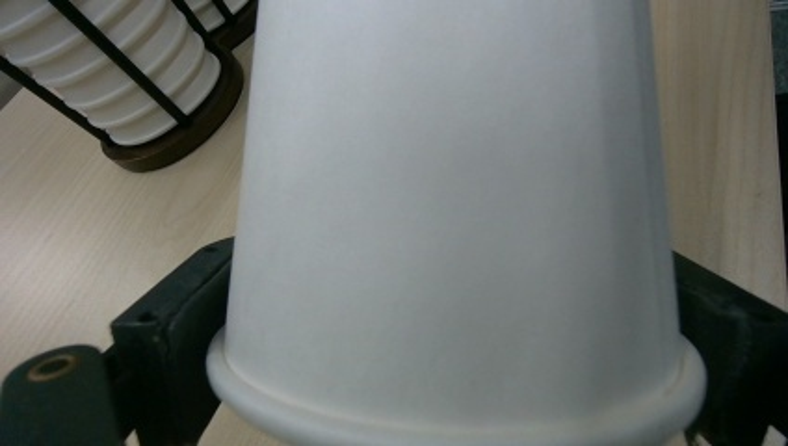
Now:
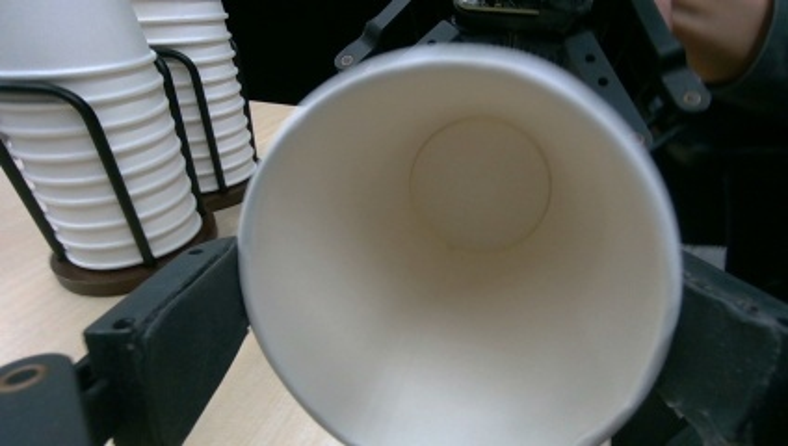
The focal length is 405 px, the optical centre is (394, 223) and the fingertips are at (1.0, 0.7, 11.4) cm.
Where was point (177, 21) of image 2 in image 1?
out of view
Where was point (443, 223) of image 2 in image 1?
out of view
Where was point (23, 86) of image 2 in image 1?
out of view
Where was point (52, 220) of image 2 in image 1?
[74, 105]
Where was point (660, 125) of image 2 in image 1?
out of view
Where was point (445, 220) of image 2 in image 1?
out of view
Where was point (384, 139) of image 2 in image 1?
out of view
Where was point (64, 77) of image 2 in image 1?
out of view
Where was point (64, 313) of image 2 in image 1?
[135, 192]
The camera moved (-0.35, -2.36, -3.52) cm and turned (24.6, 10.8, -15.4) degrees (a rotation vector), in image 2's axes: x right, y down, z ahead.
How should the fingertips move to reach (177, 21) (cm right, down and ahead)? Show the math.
Same point in image 1: out of view, so can't triangulate
Estimated depth ~ 27.5 cm
Right of the camera ~ -14.9 cm
Down from the camera ~ -13.9 cm
From the fingertips = (right, down, depth) - fingertips = (-14.9, -13.9, 27.5) - (1.0, 0.7, 11.4) = (-15.9, -14.6, 16.1) cm
Is that point where the fingertips would close? no
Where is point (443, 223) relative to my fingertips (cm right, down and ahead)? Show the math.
Same point in image 1: out of view, so can't triangulate
Estimated depth ~ 13.5 cm
Right of the camera = (x - centre x) * depth / focal length = (443 - 394) * 13.5 / 405 = 1.6 cm
Down from the camera = (y - centre y) * depth / focal length = (223 - 223) * 13.5 / 405 = 0.0 cm
From the fingertips = (right, down, depth) - fingertips = (1.6, 0.0, 13.5) - (1.0, 0.7, 11.4) = (0.6, -0.7, 2.1) cm
Is that point where the fingertips would close? no
